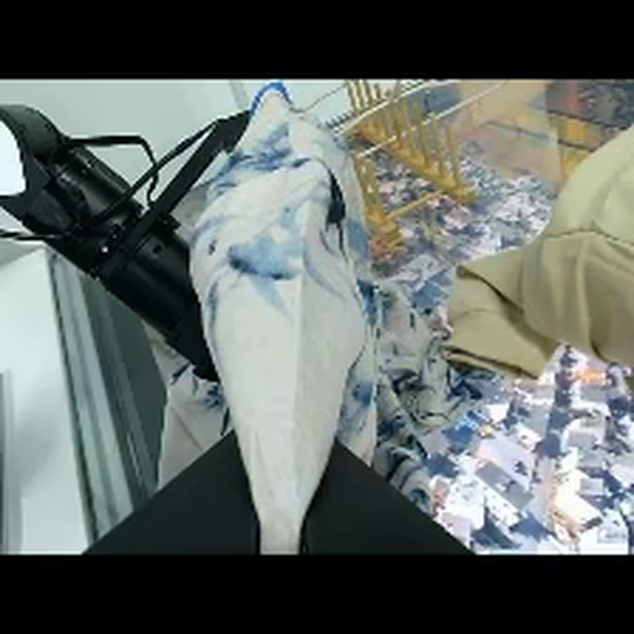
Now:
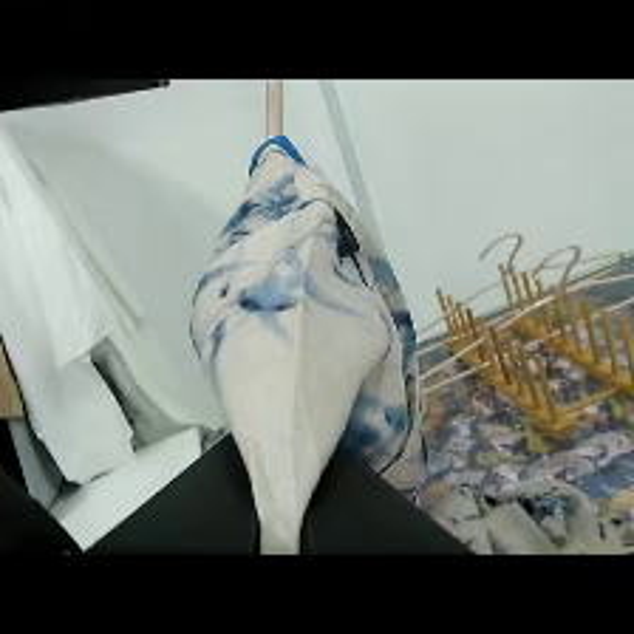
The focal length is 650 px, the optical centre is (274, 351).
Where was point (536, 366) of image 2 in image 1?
[373, 173]
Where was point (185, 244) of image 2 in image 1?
out of view
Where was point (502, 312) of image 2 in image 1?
[347, 118]
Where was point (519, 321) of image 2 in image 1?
[362, 127]
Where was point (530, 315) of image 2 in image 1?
[371, 121]
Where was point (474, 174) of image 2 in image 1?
out of view
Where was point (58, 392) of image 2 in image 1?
out of view
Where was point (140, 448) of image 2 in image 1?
out of view
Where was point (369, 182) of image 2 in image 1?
out of view
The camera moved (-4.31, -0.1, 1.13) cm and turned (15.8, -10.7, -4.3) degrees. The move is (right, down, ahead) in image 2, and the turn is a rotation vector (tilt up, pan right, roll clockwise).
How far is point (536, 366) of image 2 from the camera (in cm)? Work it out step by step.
In image 1: (373, 173)
Lens distortion: small
With the camera's turn undone = (373, 173) rotated by (-15.8, 10.7, 4.3) degrees = (504, 365)
Parallax in x = 504 - 536 = -32 px
Pixels from centre = 504 - 274 = 230 px
Depth = (focal length × move right - pixels from centre × move ahead) / parallax = (650 × (-4.31) - 230 × 1.13) / (-32) = (-2801.5 - 259.9) / (-32) = -3061.4 / (-32) = 95.7 cm
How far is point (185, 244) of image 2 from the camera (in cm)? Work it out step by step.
In image 1: out of view, so can't triangulate
Depth by eye ≈ 121.8 cm
